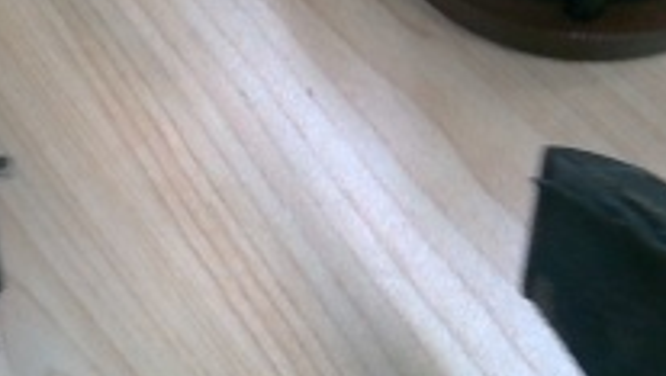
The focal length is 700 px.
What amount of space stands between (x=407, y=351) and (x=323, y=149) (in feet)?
0.173

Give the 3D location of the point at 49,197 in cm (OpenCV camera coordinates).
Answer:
(-7.6, 0.3, 17.8)

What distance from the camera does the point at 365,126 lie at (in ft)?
0.598

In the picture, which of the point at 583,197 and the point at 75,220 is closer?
the point at 583,197

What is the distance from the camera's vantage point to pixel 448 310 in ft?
0.545

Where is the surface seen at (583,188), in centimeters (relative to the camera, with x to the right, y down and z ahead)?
(2.9, 0.0, 8.8)

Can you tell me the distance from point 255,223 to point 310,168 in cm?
2.0

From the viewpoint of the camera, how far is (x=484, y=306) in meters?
0.166

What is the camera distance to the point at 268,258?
0.171 metres

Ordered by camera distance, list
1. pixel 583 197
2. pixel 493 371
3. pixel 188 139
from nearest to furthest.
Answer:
pixel 583 197 → pixel 493 371 → pixel 188 139

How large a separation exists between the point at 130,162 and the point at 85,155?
13 millimetres

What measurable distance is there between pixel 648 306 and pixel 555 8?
11.5cm

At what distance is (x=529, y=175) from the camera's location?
17.6cm

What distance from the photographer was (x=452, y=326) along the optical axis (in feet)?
0.540

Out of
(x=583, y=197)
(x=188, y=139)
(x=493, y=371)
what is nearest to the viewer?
(x=583, y=197)

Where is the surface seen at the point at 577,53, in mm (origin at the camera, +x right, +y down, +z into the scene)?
(59, -33, 182)

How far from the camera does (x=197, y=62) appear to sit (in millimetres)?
191

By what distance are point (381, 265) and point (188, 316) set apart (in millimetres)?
47

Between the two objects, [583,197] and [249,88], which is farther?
[249,88]

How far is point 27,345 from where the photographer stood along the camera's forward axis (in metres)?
0.165

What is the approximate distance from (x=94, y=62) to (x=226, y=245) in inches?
2.70

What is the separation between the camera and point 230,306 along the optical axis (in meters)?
0.167

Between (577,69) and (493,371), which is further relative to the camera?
(577,69)
